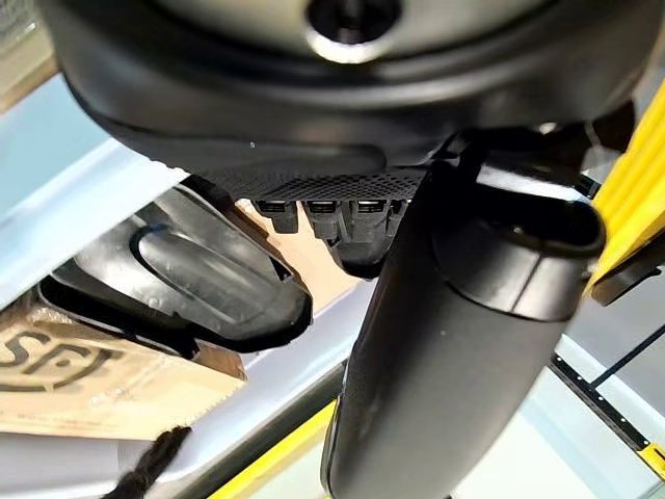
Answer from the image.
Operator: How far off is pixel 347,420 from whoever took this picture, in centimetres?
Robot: 8.4 cm
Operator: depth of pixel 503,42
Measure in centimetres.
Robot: 4.1 cm
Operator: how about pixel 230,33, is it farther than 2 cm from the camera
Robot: yep
